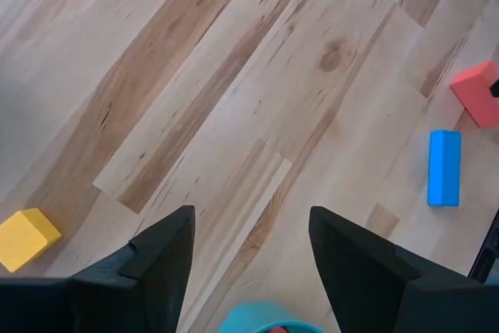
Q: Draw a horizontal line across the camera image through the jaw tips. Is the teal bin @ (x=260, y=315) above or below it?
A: In the camera image, the teal bin @ (x=260, y=315) is below the jaw tips.
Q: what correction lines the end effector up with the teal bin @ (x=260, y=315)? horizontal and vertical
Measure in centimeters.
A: The end effector points straight at the teal bin @ (x=260, y=315) after shifting 1.1 centimeters right and 11.8 centimeters down.
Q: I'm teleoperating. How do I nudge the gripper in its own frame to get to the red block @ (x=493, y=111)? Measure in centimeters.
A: The gripper-frame move from the fingertips to the red block @ (x=493, y=111) is 25.8 centimeters right, 0.8 centimeters up and 20.8 centimeters forward.
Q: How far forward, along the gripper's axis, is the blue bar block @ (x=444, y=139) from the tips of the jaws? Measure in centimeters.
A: Along where the gripper points, the separation between its tips and the blue bar block @ (x=444, y=139) is 19.4 centimeters.
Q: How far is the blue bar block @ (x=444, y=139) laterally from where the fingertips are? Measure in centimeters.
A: The TCP must translate sideways to align with the blue bar block @ (x=444, y=139), by 20.4 centimeters right.
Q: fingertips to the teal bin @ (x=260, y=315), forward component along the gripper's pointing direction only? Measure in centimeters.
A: Along where the gripper points, the separation between its tips and the teal bin @ (x=260, y=315) is 7.0 centimeters.
